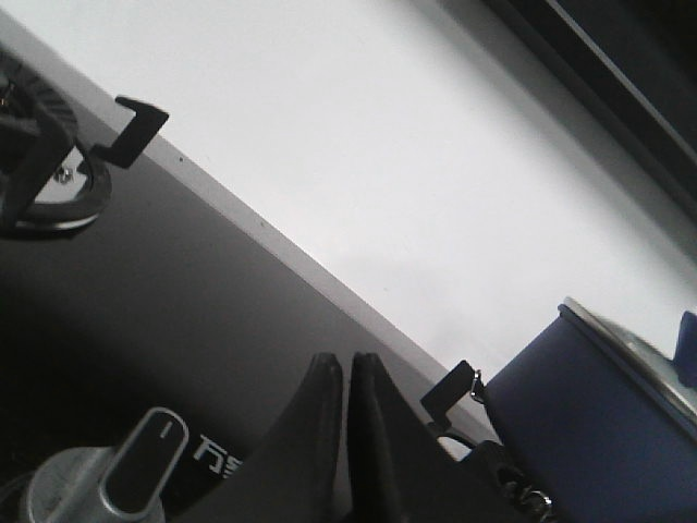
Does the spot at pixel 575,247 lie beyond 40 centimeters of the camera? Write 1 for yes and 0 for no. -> 1
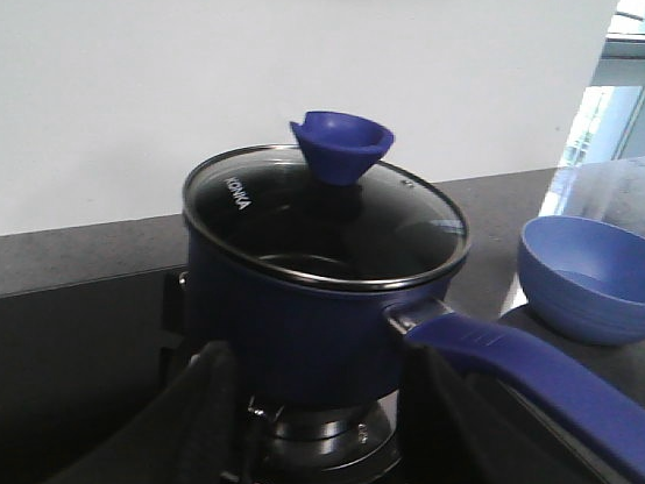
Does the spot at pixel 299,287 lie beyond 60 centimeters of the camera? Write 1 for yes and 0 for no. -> 0
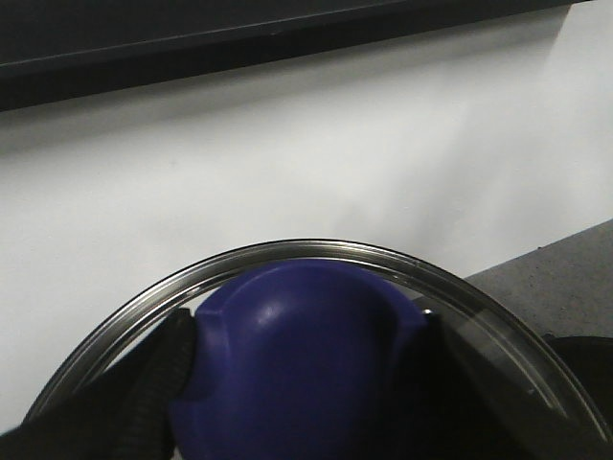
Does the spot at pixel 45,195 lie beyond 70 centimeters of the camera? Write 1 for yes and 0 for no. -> 0
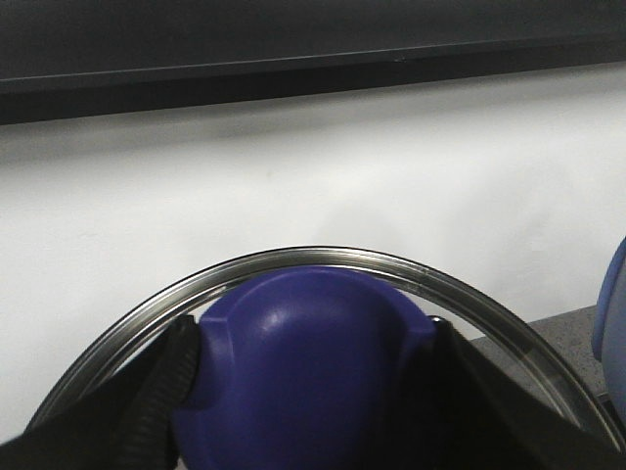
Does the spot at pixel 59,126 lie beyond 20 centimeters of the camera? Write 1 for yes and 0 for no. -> 1
